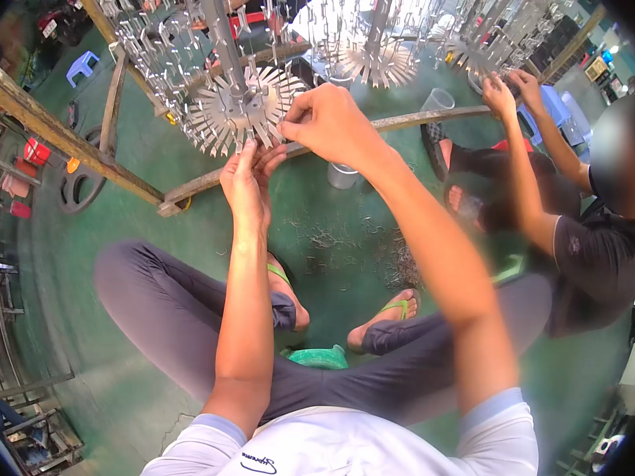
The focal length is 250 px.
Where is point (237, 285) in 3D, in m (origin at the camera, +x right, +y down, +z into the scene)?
(-0.111, 0.067, 0.323)

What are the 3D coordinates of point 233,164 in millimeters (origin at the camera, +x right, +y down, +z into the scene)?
(-122, -108, 330)

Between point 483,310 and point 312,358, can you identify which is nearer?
point 483,310

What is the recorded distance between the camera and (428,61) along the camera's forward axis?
3.093ft

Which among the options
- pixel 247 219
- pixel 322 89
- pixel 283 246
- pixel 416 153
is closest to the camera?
pixel 322 89

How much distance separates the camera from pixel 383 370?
14.34 inches

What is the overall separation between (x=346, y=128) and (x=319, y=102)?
0.144ft

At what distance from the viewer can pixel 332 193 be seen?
78.6 cm

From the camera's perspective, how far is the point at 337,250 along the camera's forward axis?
74.7 cm

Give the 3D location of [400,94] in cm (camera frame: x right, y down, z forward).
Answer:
(37.0, -62.2, 88.5)

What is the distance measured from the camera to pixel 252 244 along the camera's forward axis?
1.083ft

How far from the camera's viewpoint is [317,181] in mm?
791

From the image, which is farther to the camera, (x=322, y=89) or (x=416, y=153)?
(x=416, y=153)

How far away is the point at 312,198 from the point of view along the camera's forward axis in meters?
0.775

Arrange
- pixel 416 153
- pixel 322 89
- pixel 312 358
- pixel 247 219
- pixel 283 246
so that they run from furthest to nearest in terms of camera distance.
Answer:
pixel 416 153
pixel 283 246
pixel 312 358
pixel 247 219
pixel 322 89

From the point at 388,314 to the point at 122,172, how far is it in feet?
2.548

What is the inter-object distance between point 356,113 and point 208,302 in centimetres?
36.9

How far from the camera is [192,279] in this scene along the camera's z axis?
37.7 cm

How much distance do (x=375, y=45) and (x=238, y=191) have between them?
403 mm

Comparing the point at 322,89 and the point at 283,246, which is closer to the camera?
the point at 322,89

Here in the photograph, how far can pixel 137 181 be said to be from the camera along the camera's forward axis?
454mm

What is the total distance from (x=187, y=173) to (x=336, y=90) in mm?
763

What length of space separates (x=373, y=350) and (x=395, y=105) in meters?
0.893
